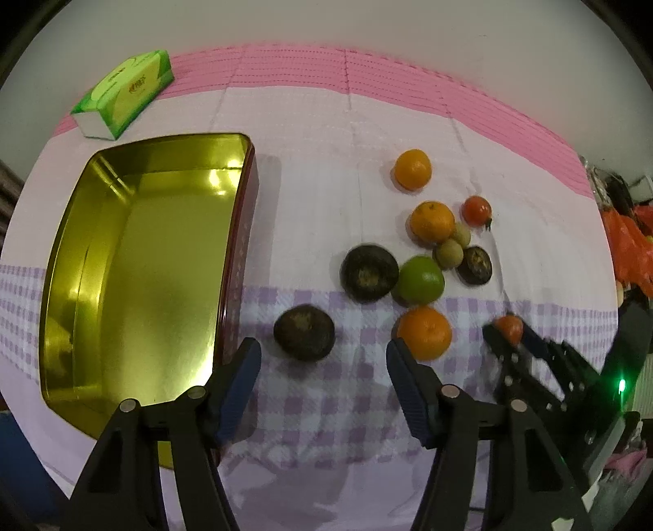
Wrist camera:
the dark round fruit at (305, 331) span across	39 mm
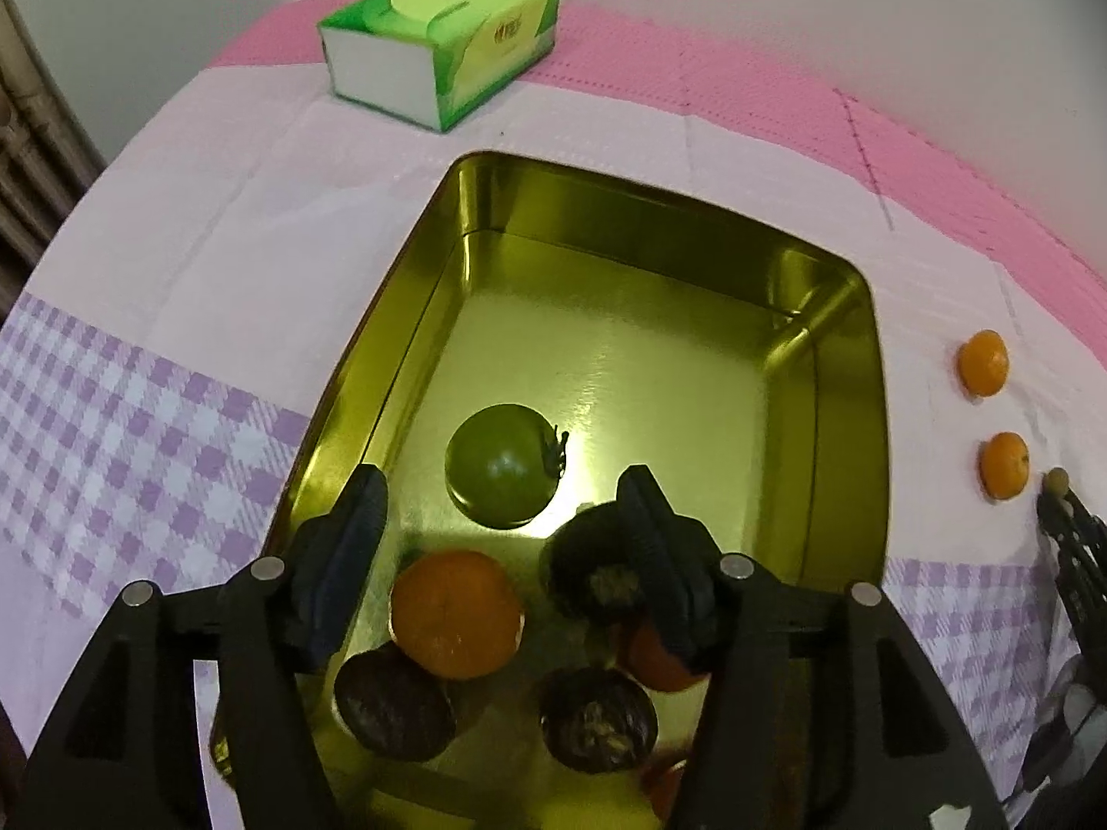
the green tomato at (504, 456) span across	35 mm
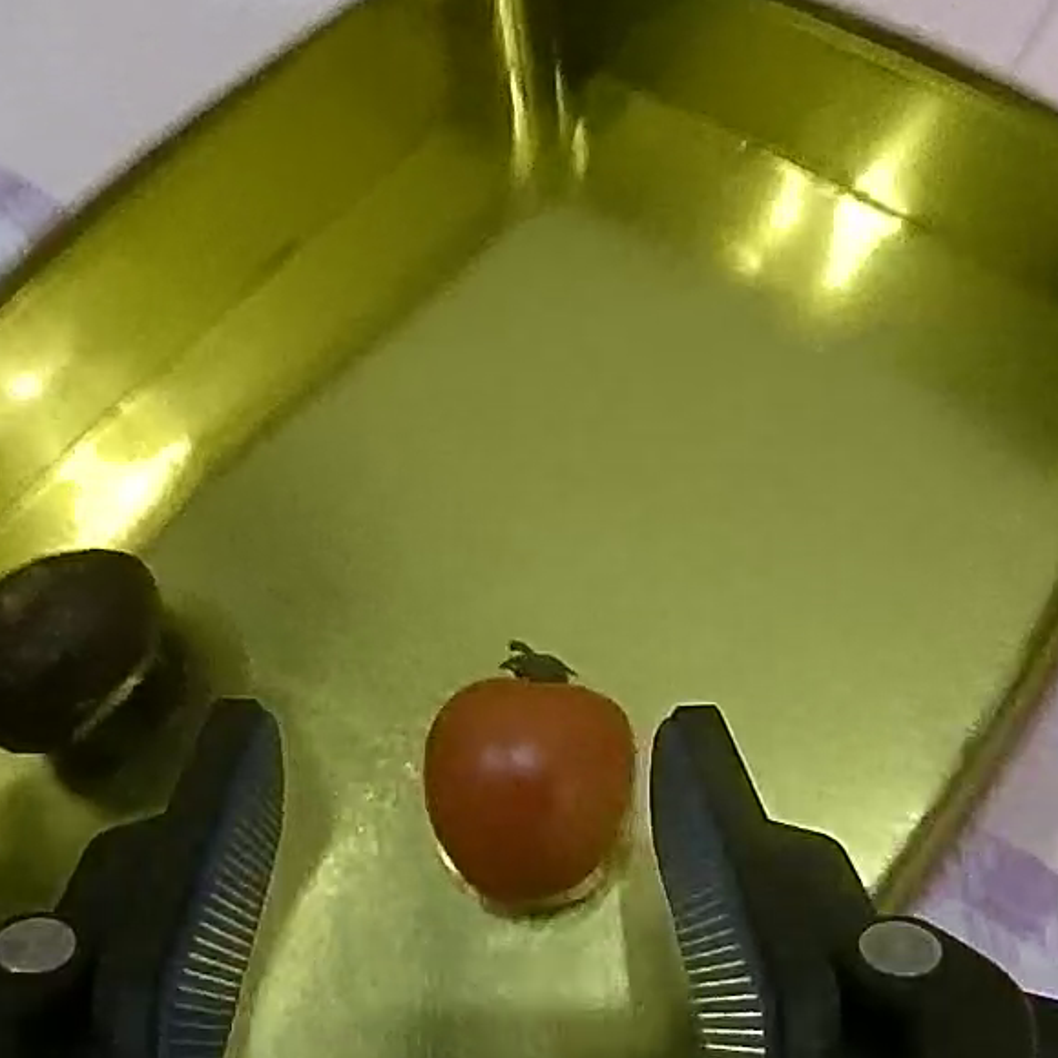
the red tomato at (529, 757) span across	32 mm
